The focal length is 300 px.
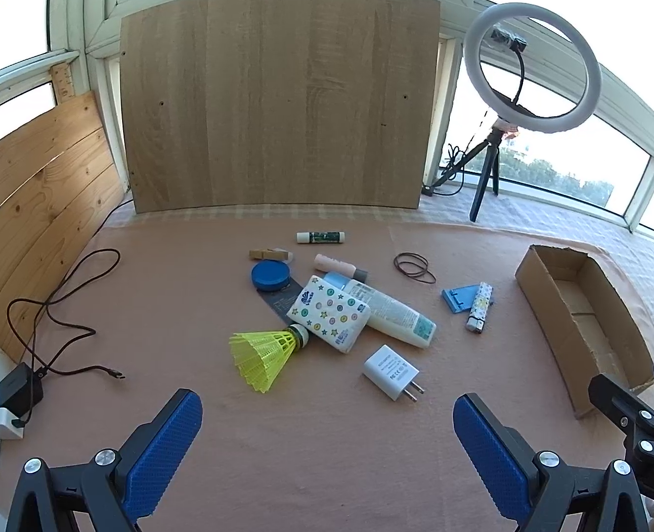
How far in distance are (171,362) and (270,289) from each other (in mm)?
150

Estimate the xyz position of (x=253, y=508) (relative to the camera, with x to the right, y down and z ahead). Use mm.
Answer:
(-63, 201, 189)

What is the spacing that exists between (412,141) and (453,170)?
157 mm

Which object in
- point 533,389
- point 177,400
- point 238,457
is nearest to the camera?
point 177,400

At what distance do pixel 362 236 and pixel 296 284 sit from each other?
0.472 ft

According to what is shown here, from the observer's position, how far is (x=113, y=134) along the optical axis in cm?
50.6

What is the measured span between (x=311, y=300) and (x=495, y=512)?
11.55 inches

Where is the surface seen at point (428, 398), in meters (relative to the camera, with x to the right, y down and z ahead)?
(0.104, 0.133, 0.277)

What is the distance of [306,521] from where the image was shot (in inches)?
7.27

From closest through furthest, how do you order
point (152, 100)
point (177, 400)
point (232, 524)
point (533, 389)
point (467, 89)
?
point (177, 400) → point (232, 524) → point (533, 389) → point (152, 100) → point (467, 89)

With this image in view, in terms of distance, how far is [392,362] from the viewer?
0.929ft

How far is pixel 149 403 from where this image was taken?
0.828 ft

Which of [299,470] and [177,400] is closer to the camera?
[177,400]

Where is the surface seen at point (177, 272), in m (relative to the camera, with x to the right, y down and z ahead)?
(-0.213, 0.005, 0.399)

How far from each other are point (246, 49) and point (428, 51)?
0.30 m

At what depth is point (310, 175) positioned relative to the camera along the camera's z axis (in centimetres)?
51.6

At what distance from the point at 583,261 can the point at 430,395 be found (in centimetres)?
40.1

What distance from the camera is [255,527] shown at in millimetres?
177

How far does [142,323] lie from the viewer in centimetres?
32.8

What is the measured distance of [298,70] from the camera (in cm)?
41.8

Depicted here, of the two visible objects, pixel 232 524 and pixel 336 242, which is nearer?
pixel 232 524

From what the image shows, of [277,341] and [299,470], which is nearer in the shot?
[299,470]

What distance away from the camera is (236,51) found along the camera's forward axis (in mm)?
392
